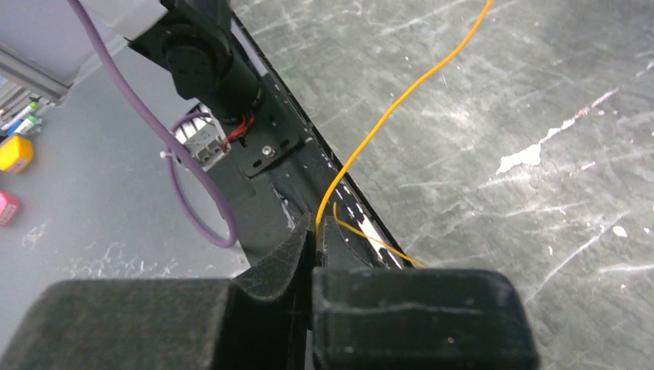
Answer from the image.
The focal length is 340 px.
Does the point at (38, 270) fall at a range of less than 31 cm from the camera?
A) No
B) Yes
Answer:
A
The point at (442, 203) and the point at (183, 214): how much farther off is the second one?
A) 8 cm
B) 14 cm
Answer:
A
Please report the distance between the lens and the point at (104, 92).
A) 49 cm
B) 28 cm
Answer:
A
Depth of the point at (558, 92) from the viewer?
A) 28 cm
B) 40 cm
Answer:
A
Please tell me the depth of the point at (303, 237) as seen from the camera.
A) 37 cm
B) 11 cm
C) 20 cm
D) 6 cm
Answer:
B
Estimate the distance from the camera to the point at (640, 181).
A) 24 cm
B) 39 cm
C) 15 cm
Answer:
A
